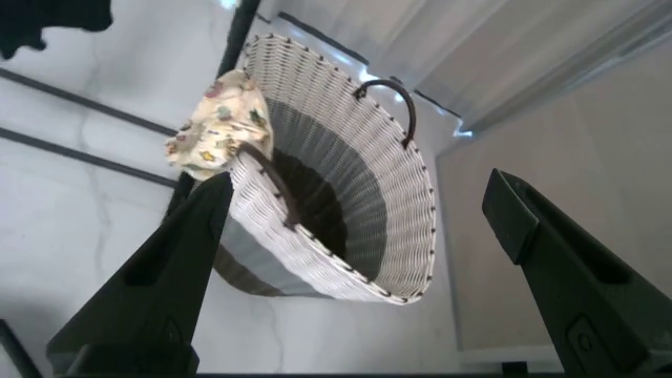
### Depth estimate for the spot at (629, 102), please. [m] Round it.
0.94 m

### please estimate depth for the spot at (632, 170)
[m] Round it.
0.88 m

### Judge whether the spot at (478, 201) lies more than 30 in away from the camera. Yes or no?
yes

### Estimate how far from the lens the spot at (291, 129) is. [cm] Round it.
80 cm

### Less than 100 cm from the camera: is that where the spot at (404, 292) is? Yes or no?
yes

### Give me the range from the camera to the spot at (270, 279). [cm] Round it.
68 cm

